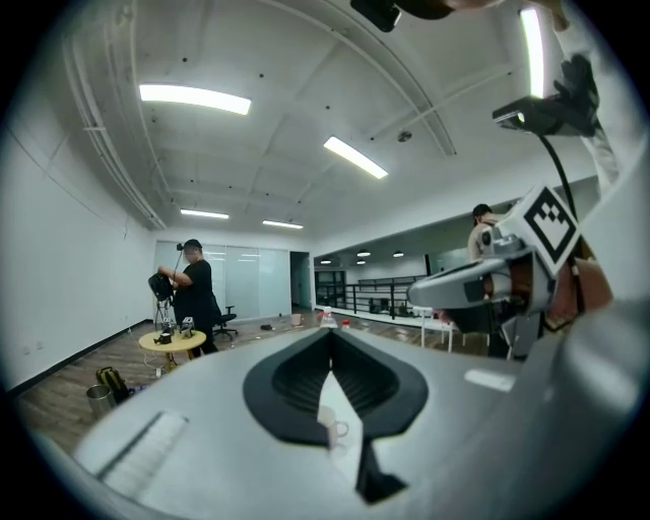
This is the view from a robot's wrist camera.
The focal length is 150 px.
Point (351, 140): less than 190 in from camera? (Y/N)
Y.
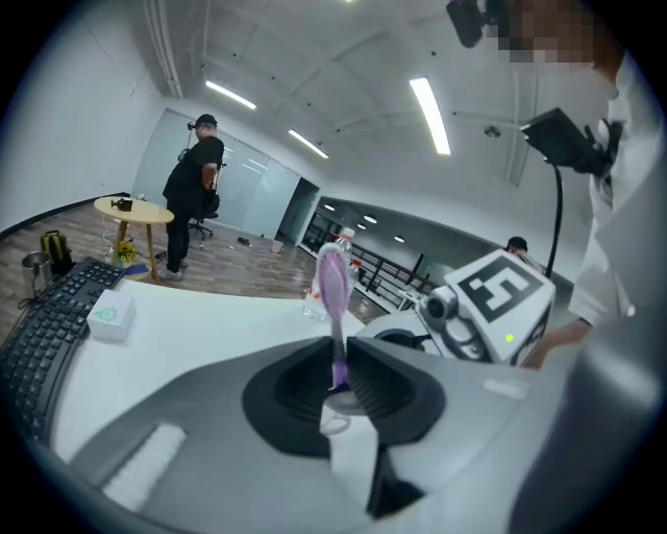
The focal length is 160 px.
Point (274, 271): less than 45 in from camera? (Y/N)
N.
